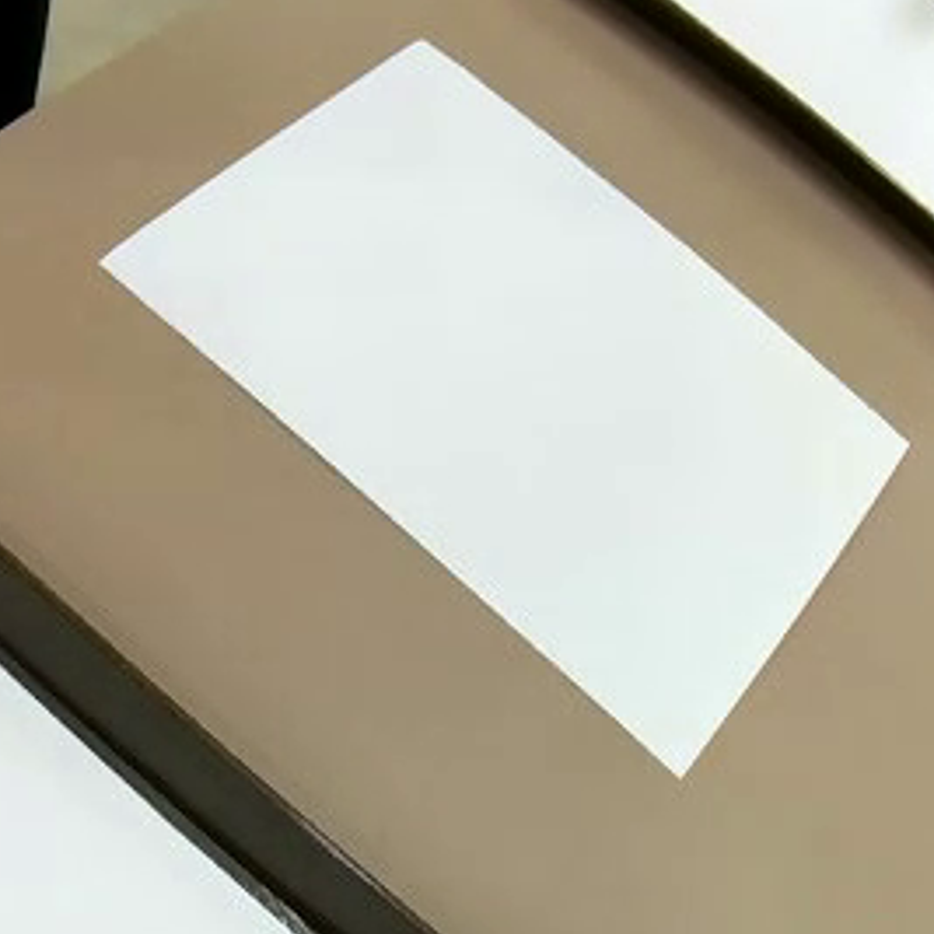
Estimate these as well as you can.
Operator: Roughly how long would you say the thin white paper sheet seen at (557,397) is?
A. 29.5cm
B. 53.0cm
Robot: A.
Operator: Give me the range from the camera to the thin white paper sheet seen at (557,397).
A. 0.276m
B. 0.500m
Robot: B.
